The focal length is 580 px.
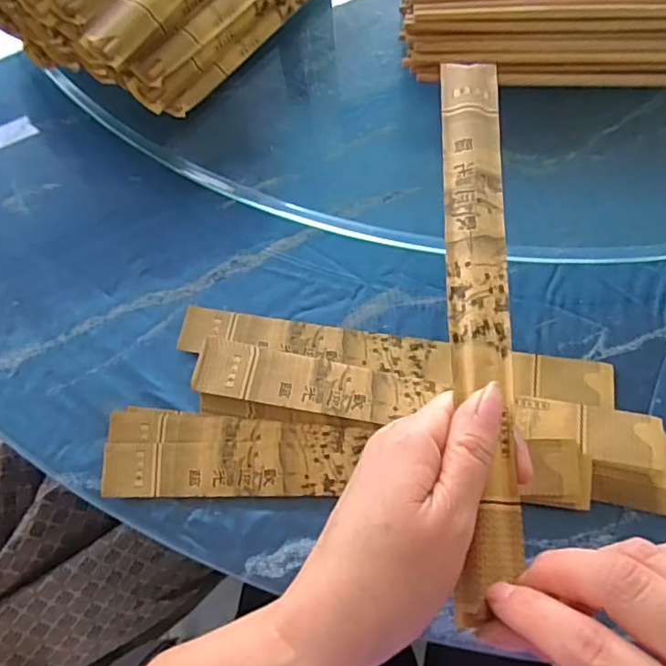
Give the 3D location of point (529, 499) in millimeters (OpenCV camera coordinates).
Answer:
(106, 90, 316)

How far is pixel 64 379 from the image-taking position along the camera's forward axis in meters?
0.37

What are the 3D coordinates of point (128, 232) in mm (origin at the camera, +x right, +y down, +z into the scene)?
(-146, -72, 417)

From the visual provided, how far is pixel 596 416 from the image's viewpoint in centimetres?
32.7

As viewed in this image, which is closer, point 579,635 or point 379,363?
point 579,635

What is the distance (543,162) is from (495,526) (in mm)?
273

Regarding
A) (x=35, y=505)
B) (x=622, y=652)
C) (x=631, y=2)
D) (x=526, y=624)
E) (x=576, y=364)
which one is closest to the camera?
(x=622, y=652)

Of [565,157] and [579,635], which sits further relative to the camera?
[565,157]

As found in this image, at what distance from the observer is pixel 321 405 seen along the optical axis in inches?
13.31

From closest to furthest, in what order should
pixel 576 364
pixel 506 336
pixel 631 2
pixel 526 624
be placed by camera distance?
pixel 526 624 < pixel 506 336 < pixel 576 364 < pixel 631 2

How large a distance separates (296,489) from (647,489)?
0.623 ft

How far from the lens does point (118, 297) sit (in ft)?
1.29

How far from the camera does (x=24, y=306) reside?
0.39 metres

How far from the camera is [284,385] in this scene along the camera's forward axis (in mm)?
344

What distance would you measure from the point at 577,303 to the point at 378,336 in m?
0.13

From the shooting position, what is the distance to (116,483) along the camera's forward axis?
338mm

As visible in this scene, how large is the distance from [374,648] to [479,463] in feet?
0.24

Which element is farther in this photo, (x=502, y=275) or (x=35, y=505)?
(x=35, y=505)

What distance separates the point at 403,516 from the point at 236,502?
156 millimetres

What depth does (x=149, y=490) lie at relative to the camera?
1.107 ft

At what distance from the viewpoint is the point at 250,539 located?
33.0cm

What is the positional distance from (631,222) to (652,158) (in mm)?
53

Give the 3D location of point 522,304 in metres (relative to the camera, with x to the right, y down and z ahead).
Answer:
(0.121, -0.018, 0.374)
